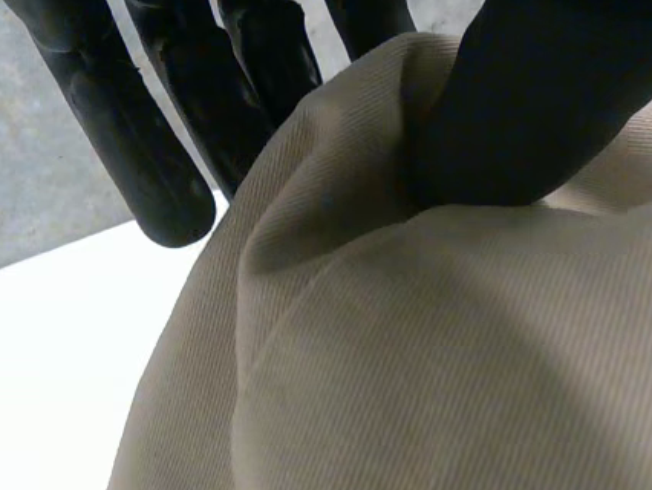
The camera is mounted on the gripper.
Would you say pixel [429, 20] is behind pixel [37, 114], depth-wise, from the camera's view? Return a boolean.
=> true
Would you say pixel [26, 161] is behind pixel [5, 313], depth-wise, from the camera's view? Return a boolean.
=> true
Please tell me the depth of pixel [100, 207] as seen from the camera.
=> 645 mm
How far does the camera sit from pixel [124, 32]?
=> 620 mm
